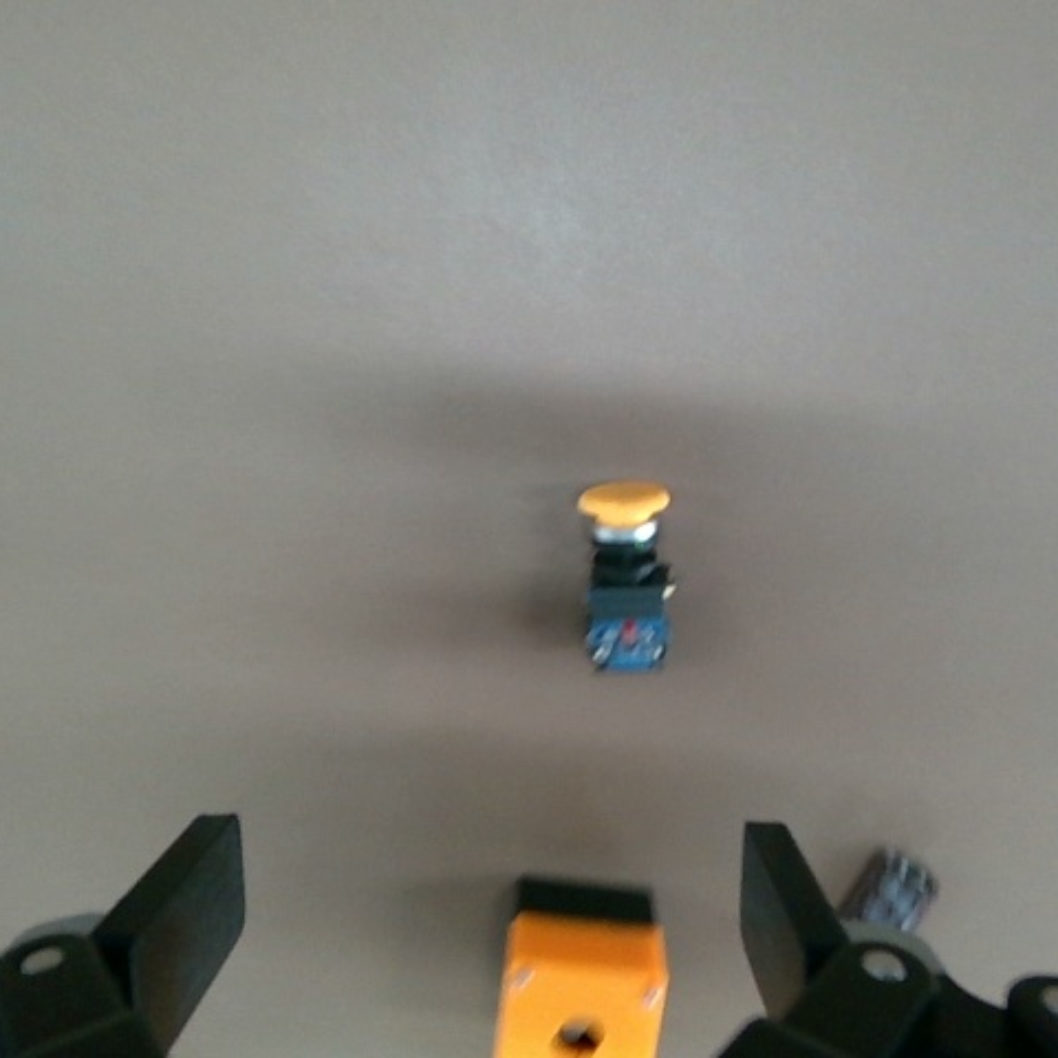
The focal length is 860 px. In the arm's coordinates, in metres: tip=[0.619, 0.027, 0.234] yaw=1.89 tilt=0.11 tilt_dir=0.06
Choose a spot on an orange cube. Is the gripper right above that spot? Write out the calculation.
Orange cube: at (587, 992)
Going straight down, the gripper lands at: (541, 549)
Error right in the image ≈ 0.019 m
Error up in the image ≈ -0.195 m
Image right, in the arm's axes = (cos(yaw), sin(yaw)) = (cos(1.89), sin(1.89)) = (-0.314, 0.949)
Image up, in the arm's axes = (-sin(yaw), cos(yaw)) = (-0.949, -0.314)
Move = error right * image right + error up * image up = 0.019 * (-0.314, 0.949) + (-0.195) * (-0.949, -0.314) = (0.179, 0.079) m
Goal = tip + move = (0.619, 0.027) + (0.179, 0.079) = (0.798, 0.106) m
Length of the move = sqrt(0.179^2 + 0.079^2) = 0.196 m
Lined up (within 0.02 m)? 0.196 >= 0.02, so no
